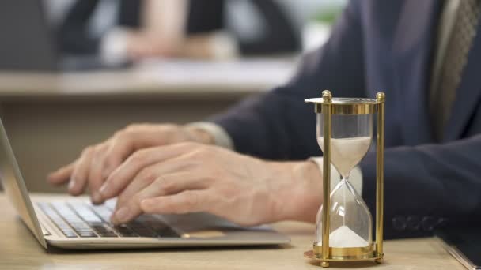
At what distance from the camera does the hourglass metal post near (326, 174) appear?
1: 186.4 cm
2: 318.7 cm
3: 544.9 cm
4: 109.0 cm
4
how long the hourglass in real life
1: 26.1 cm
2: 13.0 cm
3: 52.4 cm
2
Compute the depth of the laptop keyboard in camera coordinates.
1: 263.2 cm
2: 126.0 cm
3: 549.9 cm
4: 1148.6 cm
2
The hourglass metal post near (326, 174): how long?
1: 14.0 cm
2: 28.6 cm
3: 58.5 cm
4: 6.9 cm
1
